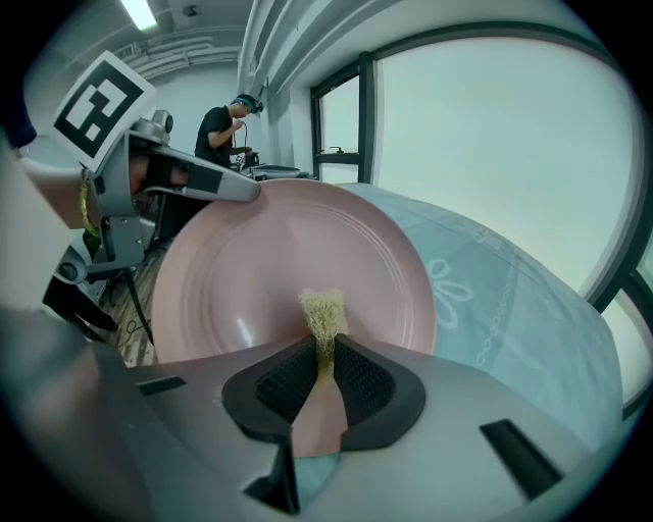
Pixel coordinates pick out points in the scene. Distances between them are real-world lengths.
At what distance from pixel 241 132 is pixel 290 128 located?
101.9 centimetres

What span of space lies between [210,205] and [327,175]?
6.277 ft

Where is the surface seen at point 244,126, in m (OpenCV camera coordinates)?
(-1.260, -2.013, 1.777)

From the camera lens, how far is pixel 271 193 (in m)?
0.158

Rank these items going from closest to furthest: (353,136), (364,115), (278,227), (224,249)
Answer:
(224,249), (278,227), (364,115), (353,136)

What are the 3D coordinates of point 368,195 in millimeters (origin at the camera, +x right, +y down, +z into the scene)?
(191, -281, 652)

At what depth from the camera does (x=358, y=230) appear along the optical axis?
177 millimetres

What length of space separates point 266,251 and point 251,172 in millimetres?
1411

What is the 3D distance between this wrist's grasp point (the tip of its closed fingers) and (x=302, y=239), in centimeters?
9.8

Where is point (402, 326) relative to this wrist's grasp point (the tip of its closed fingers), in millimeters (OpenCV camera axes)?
(87, 20, 39)

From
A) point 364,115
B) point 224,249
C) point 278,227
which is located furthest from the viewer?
point 364,115

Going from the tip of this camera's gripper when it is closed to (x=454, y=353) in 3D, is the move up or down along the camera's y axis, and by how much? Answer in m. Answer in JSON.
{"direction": "down", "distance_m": 0.053}

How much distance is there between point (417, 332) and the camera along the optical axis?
142 millimetres

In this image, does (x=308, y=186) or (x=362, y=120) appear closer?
(x=308, y=186)

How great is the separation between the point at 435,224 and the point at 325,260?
40.2cm

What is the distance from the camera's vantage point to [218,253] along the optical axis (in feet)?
0.447

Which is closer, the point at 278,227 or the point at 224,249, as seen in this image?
the point at 224,249

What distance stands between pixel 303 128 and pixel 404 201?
169.6 cm

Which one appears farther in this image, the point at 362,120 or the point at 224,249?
the point at 362,120

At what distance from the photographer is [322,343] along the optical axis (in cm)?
10.3

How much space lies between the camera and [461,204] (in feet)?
2.219

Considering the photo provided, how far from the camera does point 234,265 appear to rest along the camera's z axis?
0.143 meters

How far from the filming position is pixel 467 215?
0.662 m

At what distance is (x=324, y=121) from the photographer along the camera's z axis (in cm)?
144.2

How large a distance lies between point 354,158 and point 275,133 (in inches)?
59.09

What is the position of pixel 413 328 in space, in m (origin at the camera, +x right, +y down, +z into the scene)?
(0.094, 0.077, 0.144)

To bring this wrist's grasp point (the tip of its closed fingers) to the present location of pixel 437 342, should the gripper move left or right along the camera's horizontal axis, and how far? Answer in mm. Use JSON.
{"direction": "right", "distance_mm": 131}
